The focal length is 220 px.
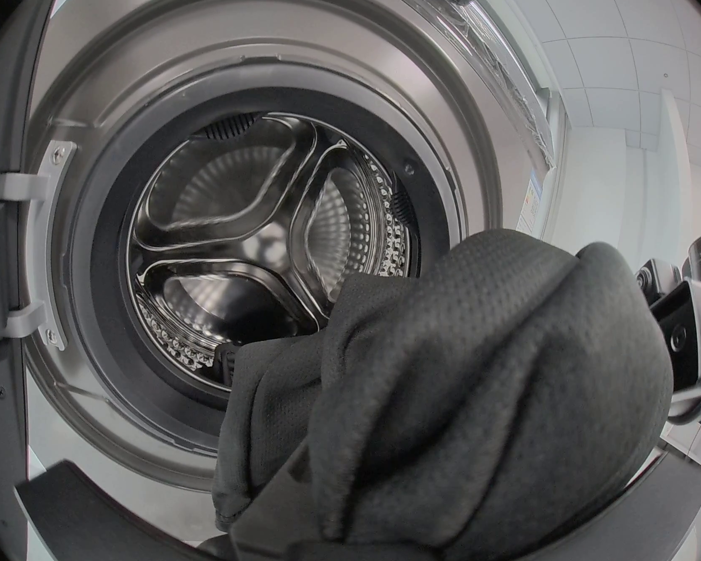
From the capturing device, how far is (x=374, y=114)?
4.84 inches

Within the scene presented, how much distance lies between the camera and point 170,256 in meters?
0.32

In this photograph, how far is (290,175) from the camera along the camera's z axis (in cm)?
37.2

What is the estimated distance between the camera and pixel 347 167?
436 millimetres

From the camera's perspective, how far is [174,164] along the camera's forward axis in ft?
0.94

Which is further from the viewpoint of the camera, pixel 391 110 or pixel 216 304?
pixel 216 304

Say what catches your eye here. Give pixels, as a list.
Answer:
- cloth (479, 387)

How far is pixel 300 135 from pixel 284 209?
0.15m

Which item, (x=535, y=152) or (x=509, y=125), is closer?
(x=509, y=125)

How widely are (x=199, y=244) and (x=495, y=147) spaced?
1.471 ft

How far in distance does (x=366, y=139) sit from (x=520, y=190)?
0.676ft

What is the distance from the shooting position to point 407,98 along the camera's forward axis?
136mm

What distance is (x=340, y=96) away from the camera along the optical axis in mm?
110

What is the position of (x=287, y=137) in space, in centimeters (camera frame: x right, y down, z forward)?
(-12.1, -27.2, 36.5)

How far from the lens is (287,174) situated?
14.57 inches

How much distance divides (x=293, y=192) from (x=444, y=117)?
0.29 meters

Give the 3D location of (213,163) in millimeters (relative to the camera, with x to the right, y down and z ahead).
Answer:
(-243, -206, 322)

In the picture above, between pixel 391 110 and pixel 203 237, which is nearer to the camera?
pixel 391 110
